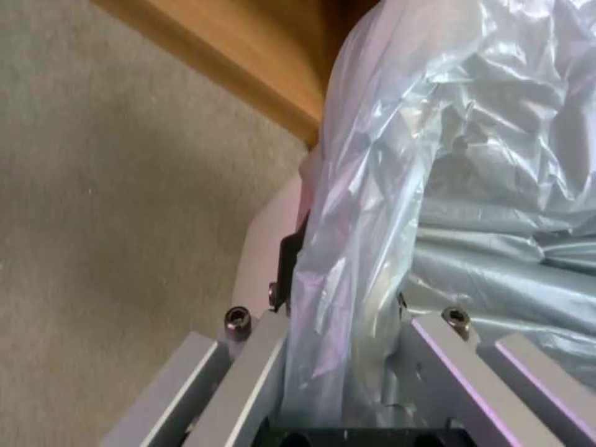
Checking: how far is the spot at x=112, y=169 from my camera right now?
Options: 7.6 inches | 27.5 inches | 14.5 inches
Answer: 14.5 inches
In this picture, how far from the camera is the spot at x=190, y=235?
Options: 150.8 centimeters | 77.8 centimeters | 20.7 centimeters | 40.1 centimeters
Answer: 40.1 centimeters
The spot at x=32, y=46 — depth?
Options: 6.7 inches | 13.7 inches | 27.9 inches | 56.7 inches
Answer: 13.7 inches
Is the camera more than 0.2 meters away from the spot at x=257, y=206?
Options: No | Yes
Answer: Yes
